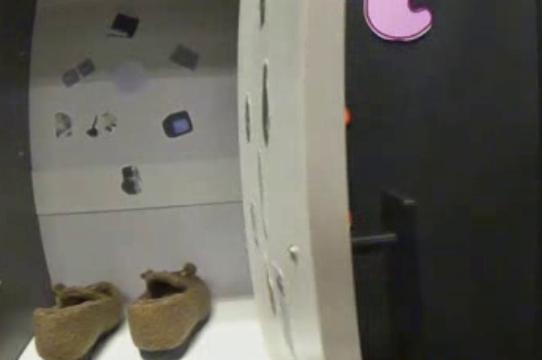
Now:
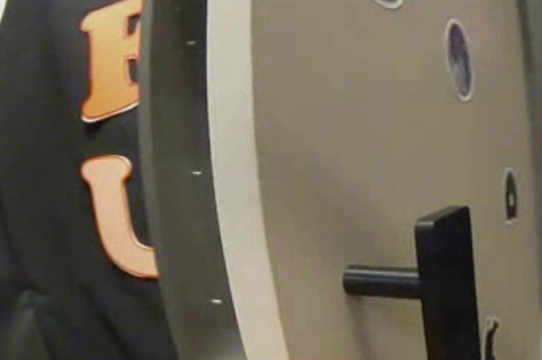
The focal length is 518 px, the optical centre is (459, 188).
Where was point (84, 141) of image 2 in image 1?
out of view
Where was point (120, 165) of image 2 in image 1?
out of view
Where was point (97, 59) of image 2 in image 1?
out of view
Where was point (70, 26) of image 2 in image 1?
out of view
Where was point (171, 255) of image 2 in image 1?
out of view
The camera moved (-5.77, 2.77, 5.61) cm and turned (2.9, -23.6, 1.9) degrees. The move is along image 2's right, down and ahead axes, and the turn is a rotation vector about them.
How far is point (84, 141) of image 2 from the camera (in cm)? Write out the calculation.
Match in image 1: out of view, so can't triangulate
Estimated depth ≈ 78.1 cm
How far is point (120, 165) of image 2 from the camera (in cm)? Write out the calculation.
Match in image 1: out of view, so can't triangulate
Estimated depth ≈ 79.0 cm
